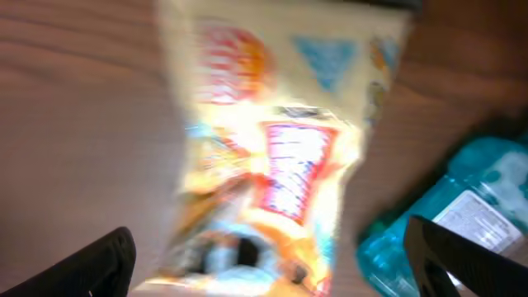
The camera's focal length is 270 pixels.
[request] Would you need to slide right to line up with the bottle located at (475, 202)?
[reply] Yes
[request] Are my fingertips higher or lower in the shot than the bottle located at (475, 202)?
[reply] In the shot, the fingertips appear lower than the bottle located at (475, 202).
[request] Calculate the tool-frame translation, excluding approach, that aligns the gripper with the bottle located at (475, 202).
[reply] You'd move 13.8 centimetres to the right and 3.3 centimetres down.
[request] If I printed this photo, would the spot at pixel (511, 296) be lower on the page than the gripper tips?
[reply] Yes.
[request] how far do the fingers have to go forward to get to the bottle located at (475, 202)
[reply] 7.0 centimetres in the pointing direction.
